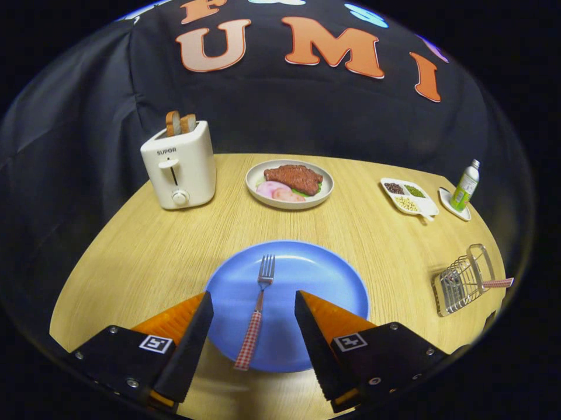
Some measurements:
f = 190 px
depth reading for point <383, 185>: 0.439 metres.
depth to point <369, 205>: 0.398 metres.
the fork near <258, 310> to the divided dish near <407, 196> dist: 0.444 metres.
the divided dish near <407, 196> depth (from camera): 0.406 metres.
